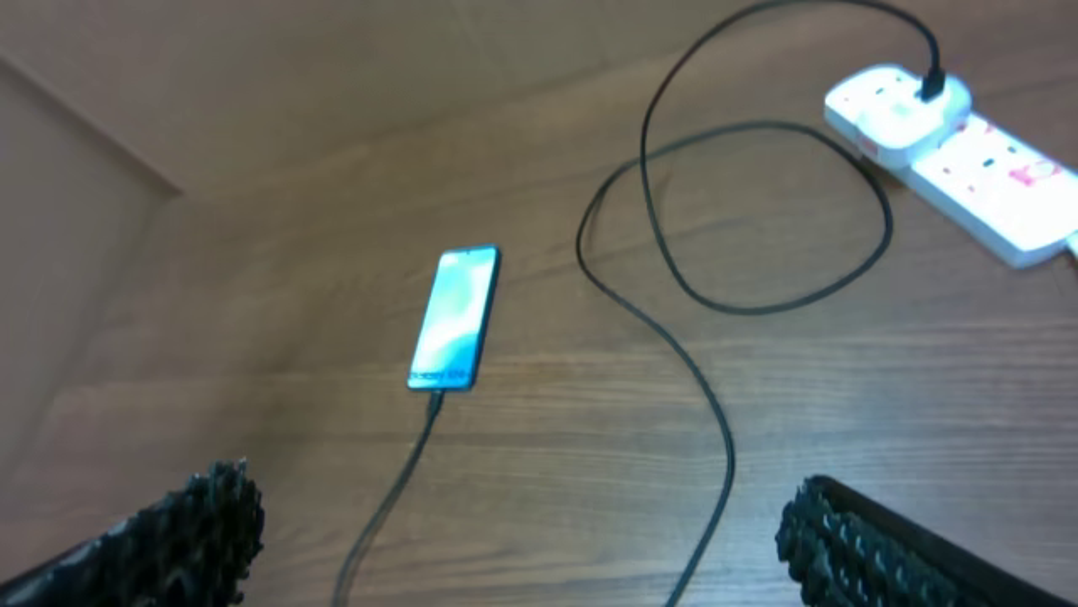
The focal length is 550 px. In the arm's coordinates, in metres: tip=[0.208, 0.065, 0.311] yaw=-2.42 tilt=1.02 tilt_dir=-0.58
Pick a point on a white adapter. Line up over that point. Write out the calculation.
White adapter: pixel (997, 186)
Spot straight below the gripper: (734, 589)
Error right in the image ≈ 0.220 m
Error up in the image ≈ 0.243 m
Image right, in the arm's axes = (cos(yaw), sin(yaw)) = (cos(-2.42), sin(-2.42)) = (-0.751, -0.661)
Image up, in the arm's axes = (-sin(yaw), cos(yaw)) = (0.661, -0.751)
Move = error right × image right + error up × image up = 0.220 × (-0.751, -0.661) + 0.243 × (0.661, -0.751) = (-0.005, -0.328) m
Goal = tip + move = (0.208, 0.065) + (-0.005, -0.328) = (0.203, -0.263) m
Length of the move = √((-0.005)² + (-0.328)²) = 0.328 m
Already lined up (within 0.02 m)? 0.328 ≥ 0.02, so no
